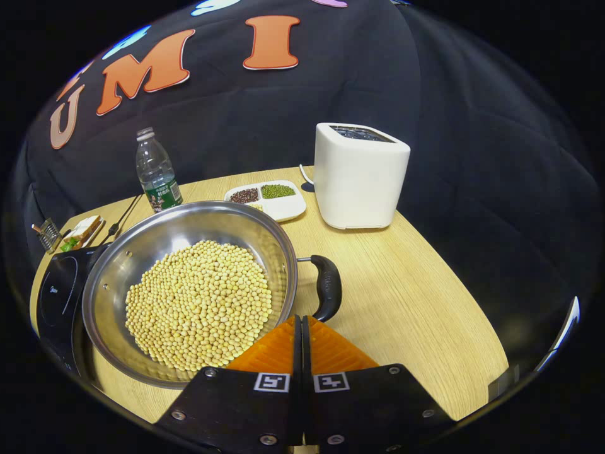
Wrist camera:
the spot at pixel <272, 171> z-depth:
506 millimeters
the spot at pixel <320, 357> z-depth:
84 millimeters
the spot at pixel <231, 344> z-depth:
150 millimeters
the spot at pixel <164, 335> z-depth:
147 millimeters
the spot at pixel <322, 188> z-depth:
301 millimeters
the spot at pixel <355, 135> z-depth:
279 millimeters
